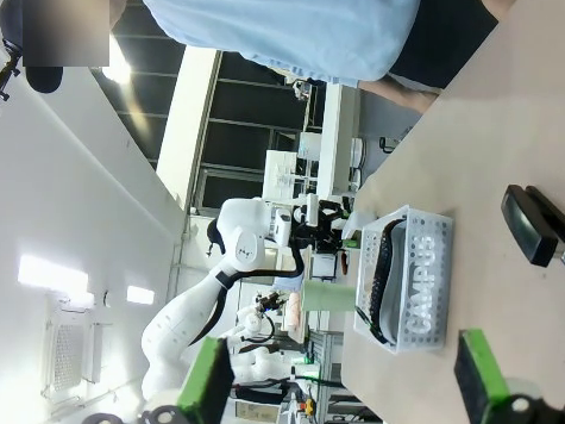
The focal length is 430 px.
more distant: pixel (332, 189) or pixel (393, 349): pixel (332, 189)
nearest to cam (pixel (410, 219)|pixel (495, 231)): pixel (495, 231)
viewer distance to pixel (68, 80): 2.69 m
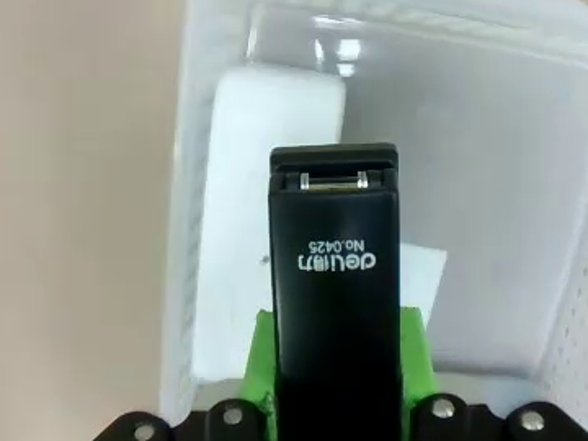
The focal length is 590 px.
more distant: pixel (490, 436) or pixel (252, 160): pixel (252, 160)
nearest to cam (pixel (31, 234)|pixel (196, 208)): pixel (196, 208)
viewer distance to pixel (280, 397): 0.13 m
